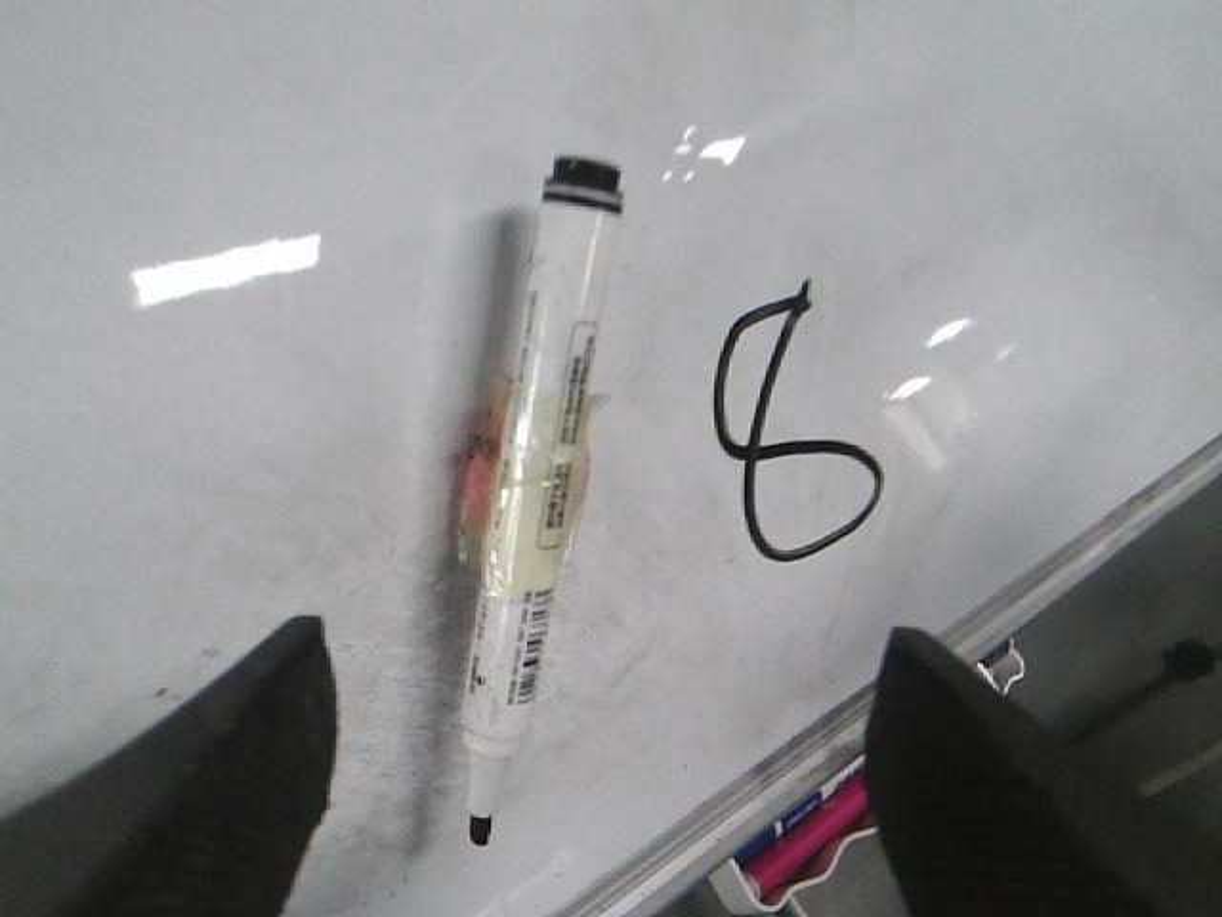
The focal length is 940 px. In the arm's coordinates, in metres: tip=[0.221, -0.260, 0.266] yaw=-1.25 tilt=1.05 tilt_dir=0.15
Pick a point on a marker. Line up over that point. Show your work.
Marker: at (541, 419)
Where the gripper would land: (426, 904)
Offset right in the picture: about -0.004 m
Offset up in the picture: about 0.065 m
Picture right, in the arm's axes = (cos(yaw), sin(yaw)) = (cos(-1.25), sin(-1.25)) = (0.315, -0.949)
Picture up, in the arm's axes = (-sin(yaw), cos(yaw)) = (0.949, 0.315)
Move = offset right * picture right + offset up * picture up = -0.004 * (0.315, -0.949) + 0.065 * (0.949, 0.315) = (0.060, 0.024) m
Goal = tip + move = (0.221, -0.260) + (0.060, 0.024) = (0.281, -0.236) m
Length of the move = sqrt(0.060^2 + 0.024^2) = 0.065 m
Lined up before moving (within 0.02 m)? 0.065 >= 0.02, so no
